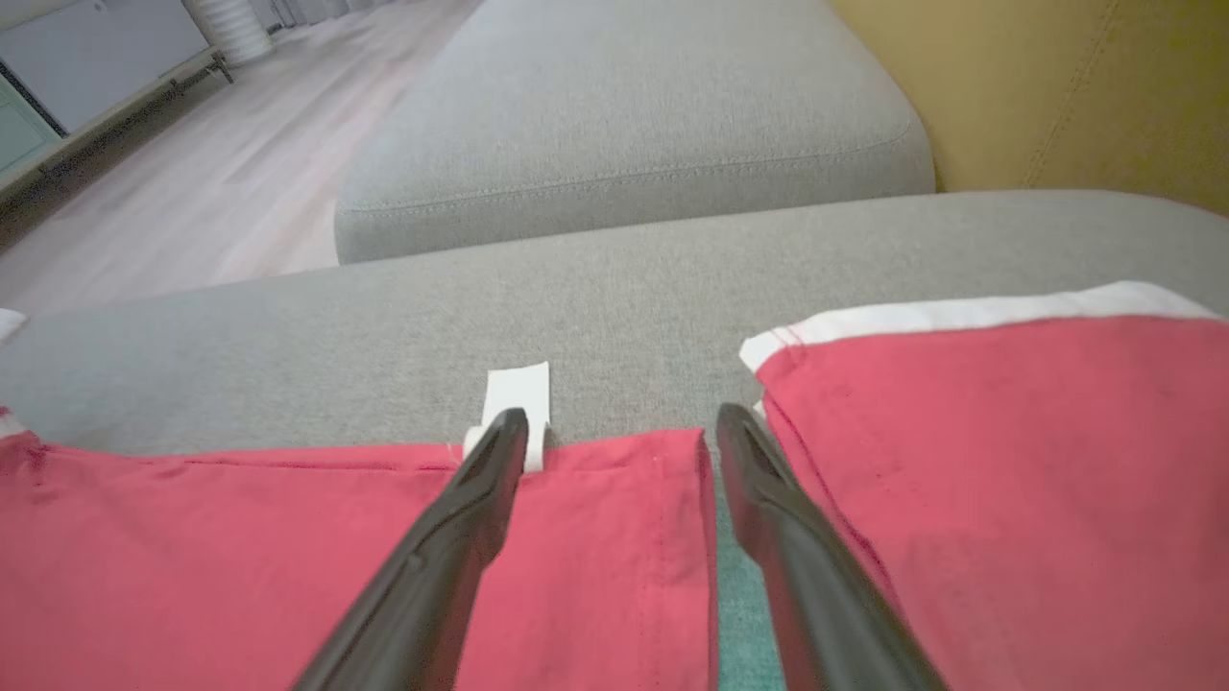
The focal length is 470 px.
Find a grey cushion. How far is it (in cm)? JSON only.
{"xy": [603, 113], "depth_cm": 40.6}
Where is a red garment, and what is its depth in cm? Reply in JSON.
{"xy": [189, 562], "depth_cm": 14.9}
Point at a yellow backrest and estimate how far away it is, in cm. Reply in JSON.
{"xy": [1064, 89], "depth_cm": 29.5}
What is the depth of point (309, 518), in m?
0.15
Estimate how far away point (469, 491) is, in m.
0.09
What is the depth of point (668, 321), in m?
0.20
